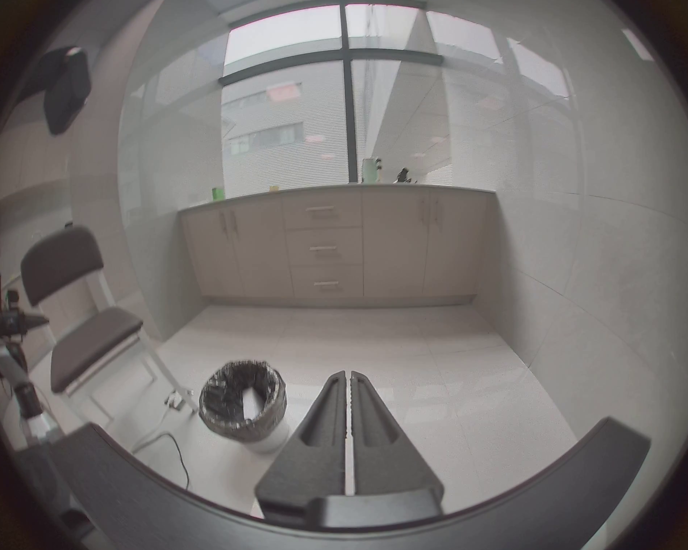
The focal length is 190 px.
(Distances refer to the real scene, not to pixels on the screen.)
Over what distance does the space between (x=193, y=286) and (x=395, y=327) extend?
4.702 feet

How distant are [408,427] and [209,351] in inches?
40.94

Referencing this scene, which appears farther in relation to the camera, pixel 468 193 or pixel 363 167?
pixel 363 167

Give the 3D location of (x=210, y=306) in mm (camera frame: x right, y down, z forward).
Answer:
(-1079, 255, 1316)

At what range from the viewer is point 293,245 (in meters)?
1.07

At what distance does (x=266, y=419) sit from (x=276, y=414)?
3.4 cm

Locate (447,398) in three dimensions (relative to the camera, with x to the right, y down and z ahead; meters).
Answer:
(0.405, 0.481, 0.595)

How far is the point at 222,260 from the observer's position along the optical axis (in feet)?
3.74

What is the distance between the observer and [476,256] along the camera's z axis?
101.4 centimetres

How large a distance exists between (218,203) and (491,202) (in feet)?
5.39

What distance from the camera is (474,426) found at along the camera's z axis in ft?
1.50

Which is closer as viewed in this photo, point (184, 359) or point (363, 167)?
point (184, 359)

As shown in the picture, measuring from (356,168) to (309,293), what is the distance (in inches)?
37.90

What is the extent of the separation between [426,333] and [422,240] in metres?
0.53

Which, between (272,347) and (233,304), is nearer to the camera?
(272,347)

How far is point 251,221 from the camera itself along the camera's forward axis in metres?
1.03

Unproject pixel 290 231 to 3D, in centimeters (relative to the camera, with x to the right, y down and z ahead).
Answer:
(-30.6, -24.9, 104.5)

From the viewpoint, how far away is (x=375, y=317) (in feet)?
3.79

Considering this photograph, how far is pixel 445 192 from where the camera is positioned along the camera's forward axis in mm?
900

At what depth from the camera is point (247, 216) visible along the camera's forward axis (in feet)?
3.35

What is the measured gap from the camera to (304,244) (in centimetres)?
106.7
